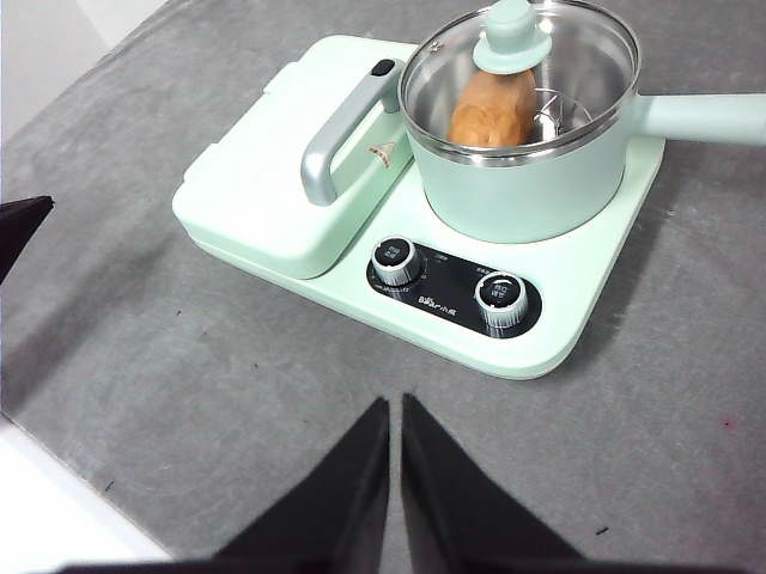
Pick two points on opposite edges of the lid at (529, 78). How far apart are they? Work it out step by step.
Physical size ≈ 15.4 cm
Edge pixels: (402, 107), (639, 53)
Apparent size = sqrt((639 - 402)^2 + (107 - 53)^2) = 243 px
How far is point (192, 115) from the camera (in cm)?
69.9
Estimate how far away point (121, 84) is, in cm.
79.0
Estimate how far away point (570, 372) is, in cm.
38.9
